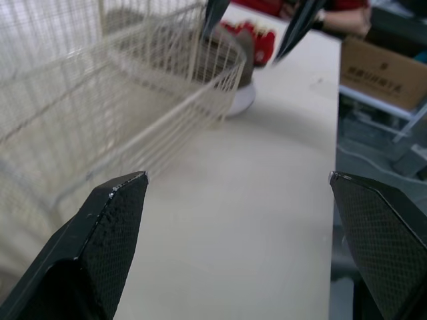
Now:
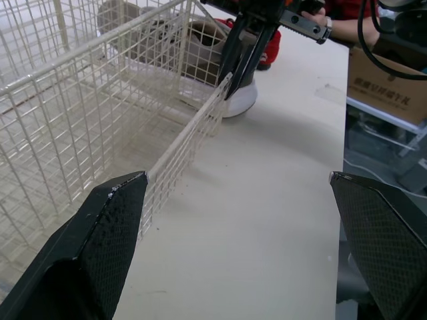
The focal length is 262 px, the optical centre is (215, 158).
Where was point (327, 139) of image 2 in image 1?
[321, 131]
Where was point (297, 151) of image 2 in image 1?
[294, 143]
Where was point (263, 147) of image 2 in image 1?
[263, 141]
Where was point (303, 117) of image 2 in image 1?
[299, 111]
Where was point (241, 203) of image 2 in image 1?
[244, 193]
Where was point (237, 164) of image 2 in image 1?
[239, 158]
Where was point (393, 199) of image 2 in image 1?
on the gripper
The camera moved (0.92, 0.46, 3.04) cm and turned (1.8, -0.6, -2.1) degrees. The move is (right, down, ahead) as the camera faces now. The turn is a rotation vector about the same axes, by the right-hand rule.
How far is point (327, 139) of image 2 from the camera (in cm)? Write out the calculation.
In image 1: (321, 131)
Lens distortion: small
With the camera's turn undone = (321, 131) rotated by (-1.8, 0.6, 2.1) degrees = (325, 143)
Shift in y = 143 - 139 = 4 px, too small to triangulate
Estimated depth: about 38.3 cm
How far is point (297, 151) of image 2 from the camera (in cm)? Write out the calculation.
In image 1: (294, 143)
Lens distortion: small
With the camera's turn undone = (294, 143) rotated by (-1.8, 0.6, 2.1) degrees = (297, 154)
Shift in y = 154 - 151 = 3 px, too small to triangulate
Estimated depth: about 35.2 cm
